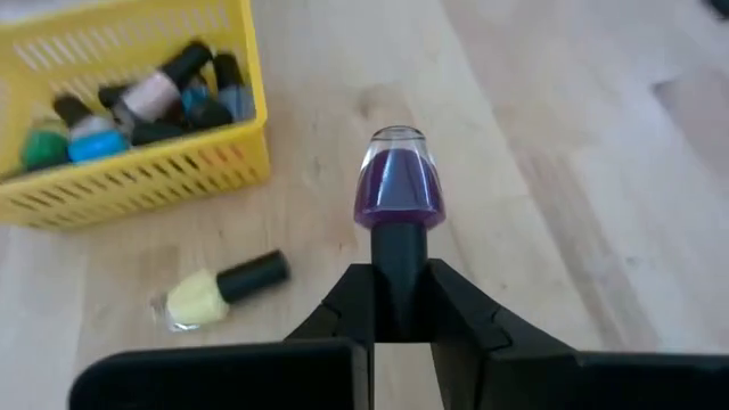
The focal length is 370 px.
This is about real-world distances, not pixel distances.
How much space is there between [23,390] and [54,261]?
0.201 feet

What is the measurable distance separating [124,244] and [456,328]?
18.9 centimetres

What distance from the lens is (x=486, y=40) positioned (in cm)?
23.8

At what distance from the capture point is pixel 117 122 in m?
0.213

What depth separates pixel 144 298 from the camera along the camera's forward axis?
0.180 meters

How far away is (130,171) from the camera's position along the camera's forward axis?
16.0cm

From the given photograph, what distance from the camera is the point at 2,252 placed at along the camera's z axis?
19.7cm

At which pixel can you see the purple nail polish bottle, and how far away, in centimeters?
(400, 186), 10.0 centimeters

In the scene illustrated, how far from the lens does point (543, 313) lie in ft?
0.538

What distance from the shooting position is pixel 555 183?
191mm

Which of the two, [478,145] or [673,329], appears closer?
[673,329]

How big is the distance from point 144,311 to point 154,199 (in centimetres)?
5.6

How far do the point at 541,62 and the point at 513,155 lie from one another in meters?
0.073

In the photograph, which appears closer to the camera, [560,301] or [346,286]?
[346,286]

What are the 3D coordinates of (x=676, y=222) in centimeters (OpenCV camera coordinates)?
(15.0, 0.7, 17.7)

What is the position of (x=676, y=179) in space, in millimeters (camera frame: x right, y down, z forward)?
(158, -15, 187)

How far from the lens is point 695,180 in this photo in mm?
186

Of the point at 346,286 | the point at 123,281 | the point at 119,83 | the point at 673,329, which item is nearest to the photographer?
the point at 346,286
